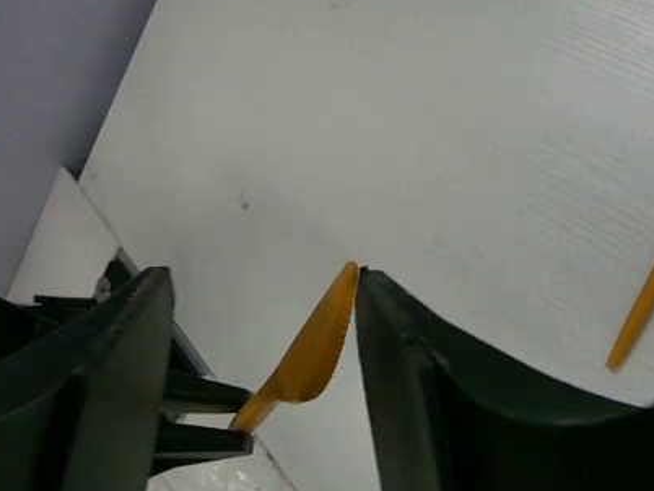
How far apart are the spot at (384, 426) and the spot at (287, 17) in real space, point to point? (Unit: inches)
roughly 19.7 inches
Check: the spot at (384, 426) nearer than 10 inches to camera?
Yes
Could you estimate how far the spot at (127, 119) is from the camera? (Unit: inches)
28.0 inches.
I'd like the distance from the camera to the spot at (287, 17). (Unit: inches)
That's 21.9 inches.
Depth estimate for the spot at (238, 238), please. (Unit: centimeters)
The depth is 56.3 centimeters.
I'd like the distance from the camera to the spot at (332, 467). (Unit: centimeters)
Its depth is about 47.3 centimeters.
